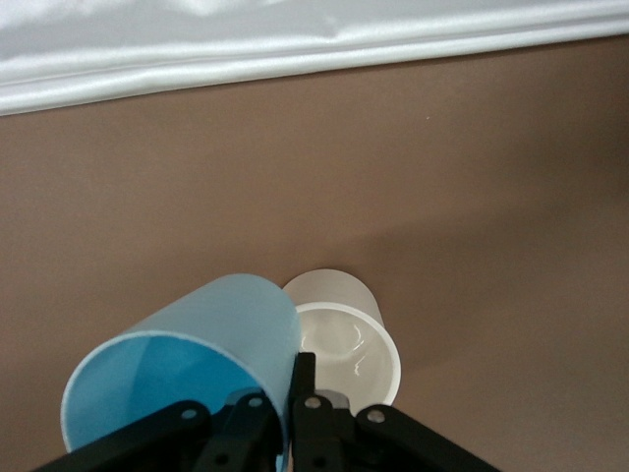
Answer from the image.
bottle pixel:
not in frame
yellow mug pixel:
yellow mug not found
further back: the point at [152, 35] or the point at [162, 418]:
point at [152, 35]
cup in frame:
Y
